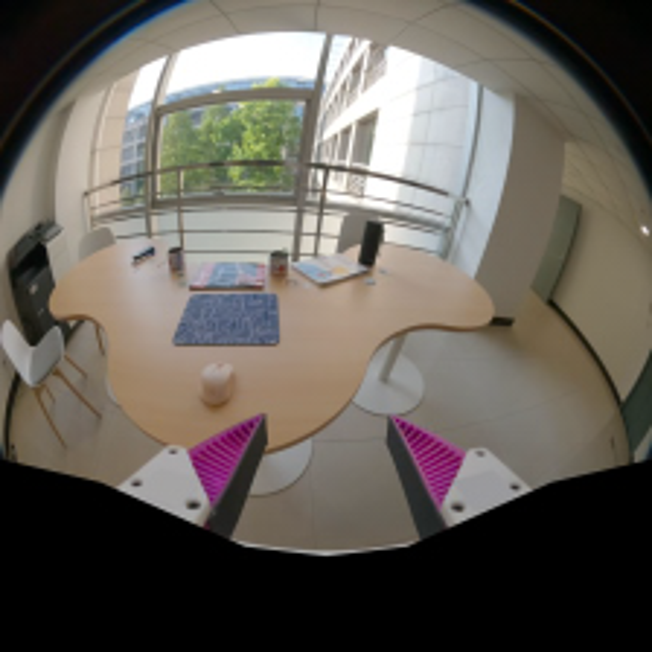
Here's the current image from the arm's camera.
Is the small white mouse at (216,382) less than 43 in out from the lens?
Yes.
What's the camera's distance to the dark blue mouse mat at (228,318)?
Approx. 711 mm.
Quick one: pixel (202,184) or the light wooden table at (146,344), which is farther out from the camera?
Pixel (202,184).
